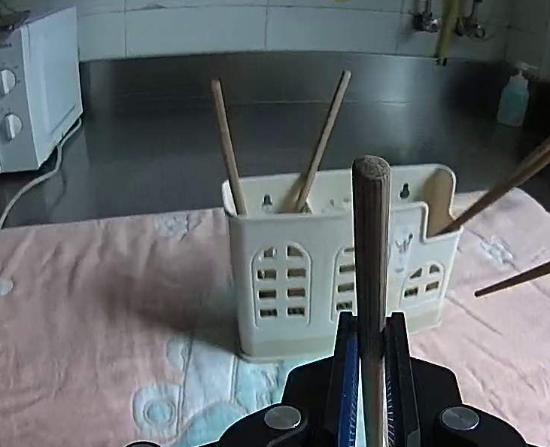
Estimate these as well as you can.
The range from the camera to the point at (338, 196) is 38.6 cm.
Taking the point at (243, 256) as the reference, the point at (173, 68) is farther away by 67.6 cm.
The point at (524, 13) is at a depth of 98.6 cm.
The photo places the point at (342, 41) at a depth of 105.0 cm.
